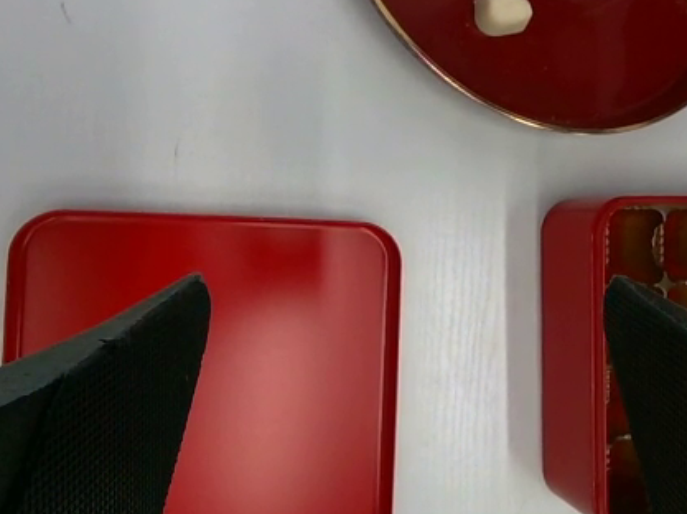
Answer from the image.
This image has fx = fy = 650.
If this image is rotated 90 degrees clockwise, would the red lid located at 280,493 end up above or below the gripper?
=> Above
If you cut the photo in half but wanted to keep the part of the round red plate located at 613,53, which half would you throw away, right or left?
=> Left
